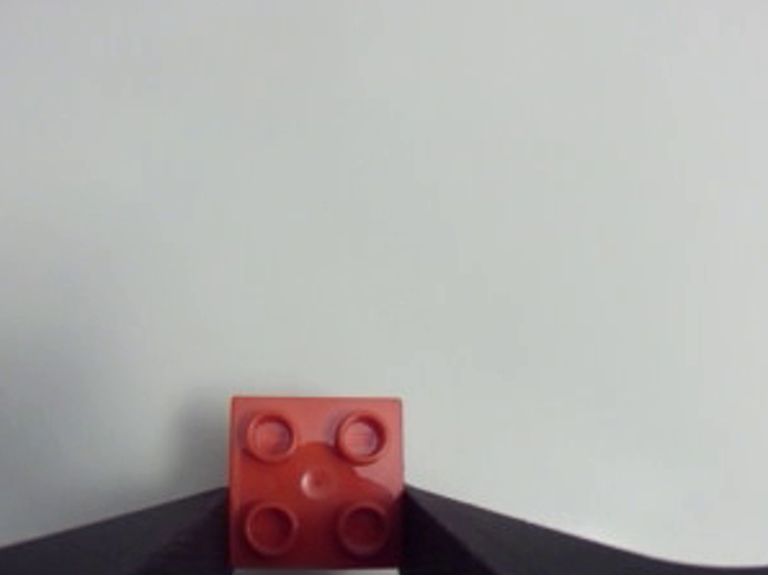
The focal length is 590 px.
To pick up the single small red brick seen at (318, 465), how wide is it across in cm?
Answer:
3.3 centimeters.
What's the camera depth reading for the single small red brick seen at (318, 465) in cm?
Answer:
10.8 centimeters.
